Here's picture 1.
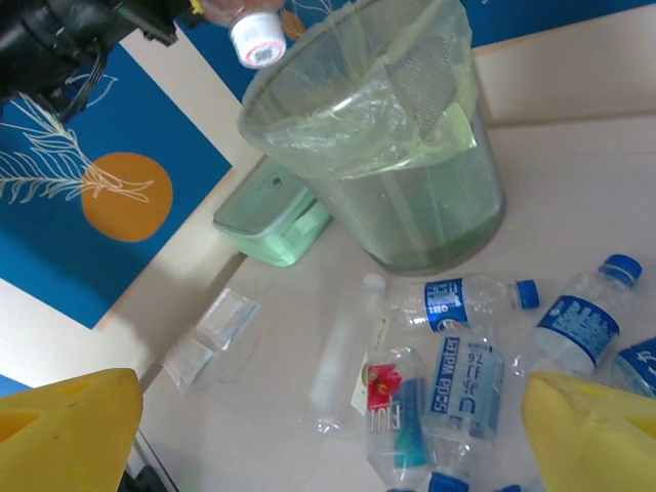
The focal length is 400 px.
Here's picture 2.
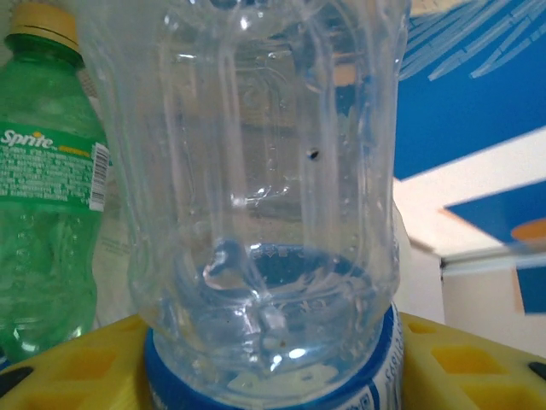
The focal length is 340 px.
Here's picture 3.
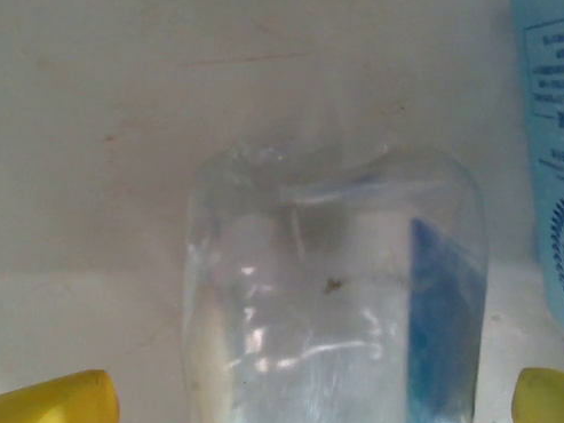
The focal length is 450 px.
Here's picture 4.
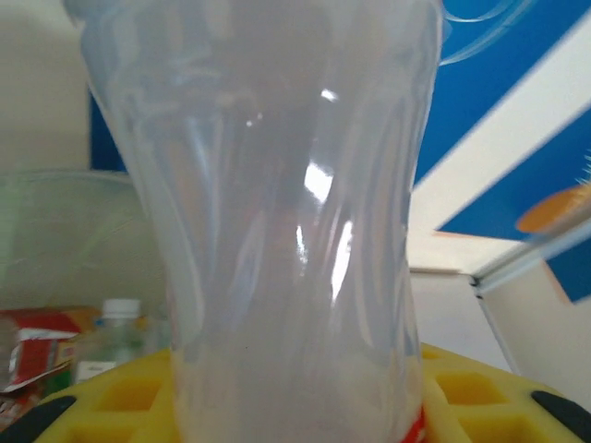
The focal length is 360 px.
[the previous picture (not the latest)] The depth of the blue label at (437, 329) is 4.3 inches.
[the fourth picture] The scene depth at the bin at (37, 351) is 11.6 inches.
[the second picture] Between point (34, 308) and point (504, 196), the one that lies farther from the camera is point (504, 196).
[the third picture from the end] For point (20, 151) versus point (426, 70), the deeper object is point (426, 70).
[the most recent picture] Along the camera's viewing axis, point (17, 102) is 12.3 inches out.
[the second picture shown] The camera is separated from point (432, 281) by 29.5 inches.
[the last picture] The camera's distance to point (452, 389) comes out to 2.8 inches.
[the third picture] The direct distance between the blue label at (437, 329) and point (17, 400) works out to 3.6 inches.
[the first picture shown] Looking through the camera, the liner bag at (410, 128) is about 14.3 inches away.
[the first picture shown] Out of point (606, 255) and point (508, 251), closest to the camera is point (606, 255).
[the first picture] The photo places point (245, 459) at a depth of 20.2 inches.
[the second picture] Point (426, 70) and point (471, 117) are 3.8 inches apart.
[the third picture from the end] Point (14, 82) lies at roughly 5.5 inches from the camera.
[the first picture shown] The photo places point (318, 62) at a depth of 21.6 inches.
